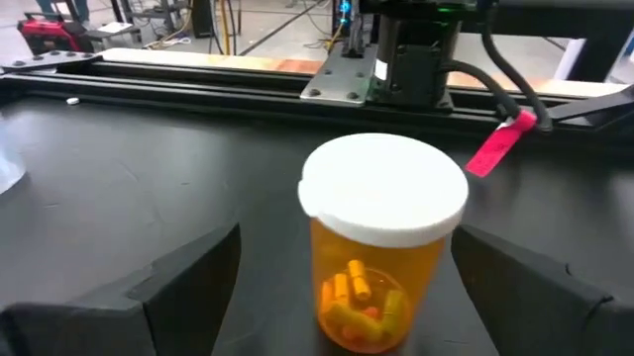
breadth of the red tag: 14 mm
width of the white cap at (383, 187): 43 mm
